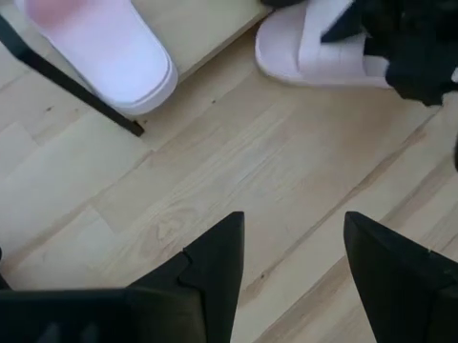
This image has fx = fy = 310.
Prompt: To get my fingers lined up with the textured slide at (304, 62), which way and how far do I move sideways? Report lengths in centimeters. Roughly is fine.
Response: right: 3

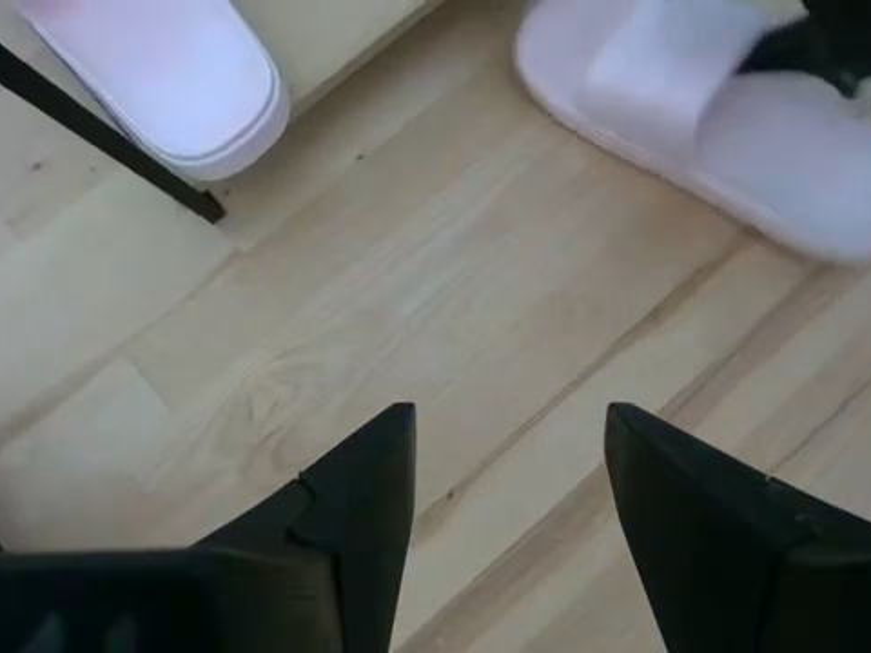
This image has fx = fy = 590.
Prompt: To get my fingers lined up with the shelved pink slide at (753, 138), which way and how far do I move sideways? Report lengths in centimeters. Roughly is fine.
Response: right: 17

